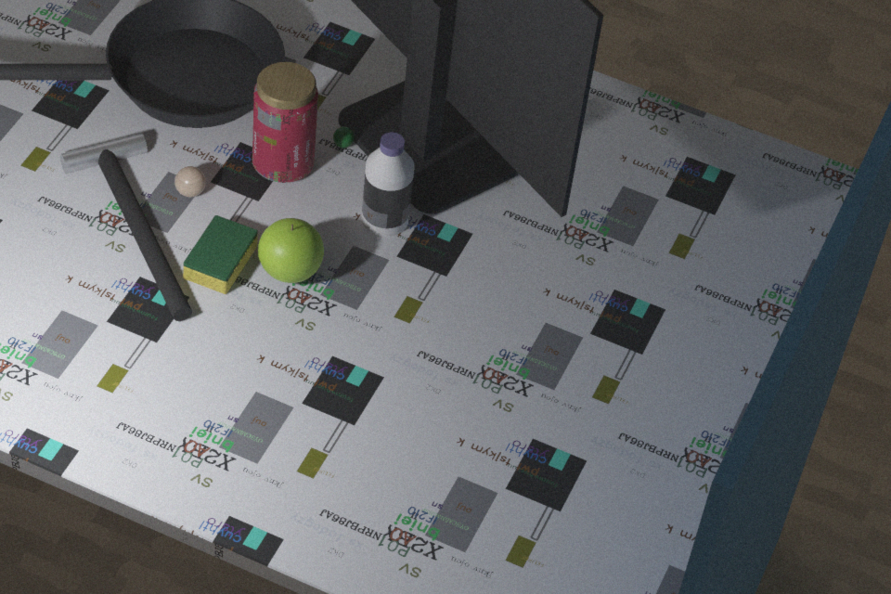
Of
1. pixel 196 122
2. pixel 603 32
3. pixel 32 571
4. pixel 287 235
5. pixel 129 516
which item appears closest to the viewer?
pixel 129 516

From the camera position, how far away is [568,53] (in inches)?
102.95

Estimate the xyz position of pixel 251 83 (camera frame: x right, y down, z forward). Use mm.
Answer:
(-264, -289, 3043)

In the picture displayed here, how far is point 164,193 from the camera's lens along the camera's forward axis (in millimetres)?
2905

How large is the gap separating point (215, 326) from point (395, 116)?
43.3cm

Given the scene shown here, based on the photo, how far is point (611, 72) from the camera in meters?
4.37

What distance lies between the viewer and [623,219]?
9.660ft

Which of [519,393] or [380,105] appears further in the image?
[380,105]

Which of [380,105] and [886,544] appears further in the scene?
[886,544]

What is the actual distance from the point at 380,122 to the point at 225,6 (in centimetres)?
28.5

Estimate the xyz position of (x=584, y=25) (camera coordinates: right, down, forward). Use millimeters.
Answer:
(159, -310, 2562)

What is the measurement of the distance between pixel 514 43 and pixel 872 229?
0.49 metres

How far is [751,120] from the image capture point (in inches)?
170.09

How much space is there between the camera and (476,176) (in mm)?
2958

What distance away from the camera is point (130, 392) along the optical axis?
269.1 cm

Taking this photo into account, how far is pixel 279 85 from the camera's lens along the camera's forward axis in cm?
283.8

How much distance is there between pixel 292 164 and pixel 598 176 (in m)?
0.41
